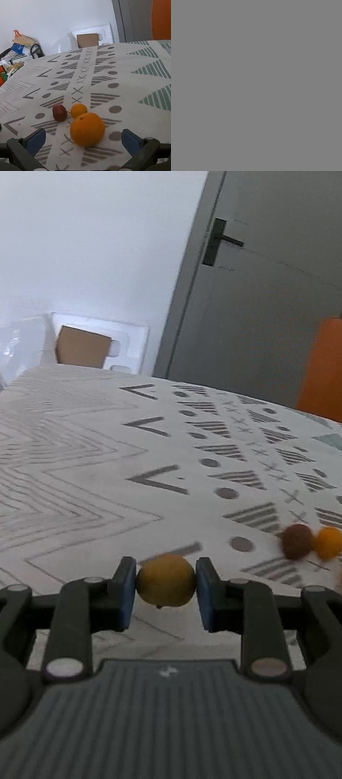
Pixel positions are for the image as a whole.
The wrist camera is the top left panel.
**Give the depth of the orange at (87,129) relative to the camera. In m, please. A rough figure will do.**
~0.16 metres

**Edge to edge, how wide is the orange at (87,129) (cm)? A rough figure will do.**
~4 centimetres

